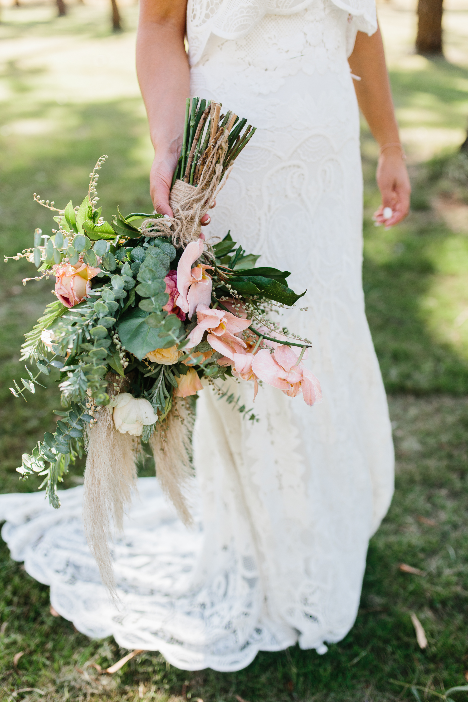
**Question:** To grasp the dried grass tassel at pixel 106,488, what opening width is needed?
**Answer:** 0.075 m

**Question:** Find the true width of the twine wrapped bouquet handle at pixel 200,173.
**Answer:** 0.076 m

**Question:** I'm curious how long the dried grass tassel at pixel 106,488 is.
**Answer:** 0.286 m

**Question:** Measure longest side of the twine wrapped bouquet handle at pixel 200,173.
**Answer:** 0.220 m

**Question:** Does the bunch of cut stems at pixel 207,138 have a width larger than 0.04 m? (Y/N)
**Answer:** Y

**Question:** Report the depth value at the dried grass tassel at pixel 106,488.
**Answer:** 1.091 m

